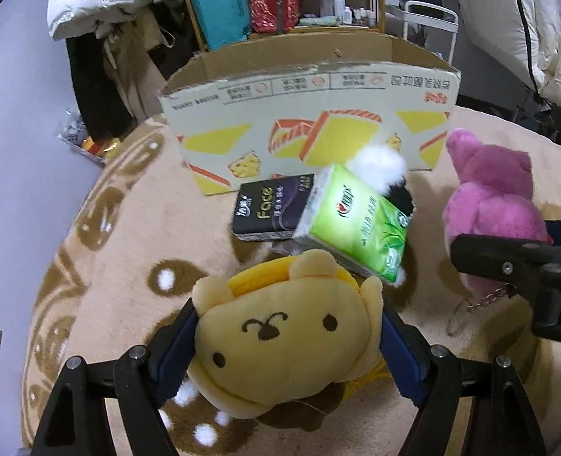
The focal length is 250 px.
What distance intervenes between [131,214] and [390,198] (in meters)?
0.265

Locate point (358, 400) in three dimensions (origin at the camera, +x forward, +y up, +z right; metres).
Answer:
(0.126, -0.112, 0.050)

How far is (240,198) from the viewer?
7.68 inches

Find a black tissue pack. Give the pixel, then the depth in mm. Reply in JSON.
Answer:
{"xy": [272, 214], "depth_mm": 177}

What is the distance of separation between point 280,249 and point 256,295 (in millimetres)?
96

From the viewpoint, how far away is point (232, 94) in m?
0.151

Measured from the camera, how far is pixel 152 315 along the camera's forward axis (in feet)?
0.570

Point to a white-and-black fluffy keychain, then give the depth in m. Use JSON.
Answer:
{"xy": [383, 170], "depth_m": 0.165}

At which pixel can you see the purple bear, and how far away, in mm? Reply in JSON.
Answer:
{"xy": [491, 198], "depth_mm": 91}

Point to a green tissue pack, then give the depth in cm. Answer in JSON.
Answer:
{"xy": [355, 230], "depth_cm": 14.1}

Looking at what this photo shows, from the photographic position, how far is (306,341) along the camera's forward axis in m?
0.086

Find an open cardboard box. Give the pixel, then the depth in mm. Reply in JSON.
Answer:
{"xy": [312, 106], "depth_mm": 164}

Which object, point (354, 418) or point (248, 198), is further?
point (248, 198)

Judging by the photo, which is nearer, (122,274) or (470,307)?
(470,307)

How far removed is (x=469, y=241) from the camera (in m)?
0.089

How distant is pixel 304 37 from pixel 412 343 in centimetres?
30.6

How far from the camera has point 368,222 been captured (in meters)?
0.146

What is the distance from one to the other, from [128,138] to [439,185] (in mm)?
529

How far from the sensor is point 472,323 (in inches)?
5.36

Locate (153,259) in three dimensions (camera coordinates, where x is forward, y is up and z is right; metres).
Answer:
(0.203, -0.028, -0.116)

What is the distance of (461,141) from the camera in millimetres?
121

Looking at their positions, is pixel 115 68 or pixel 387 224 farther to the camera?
pixel 115 68
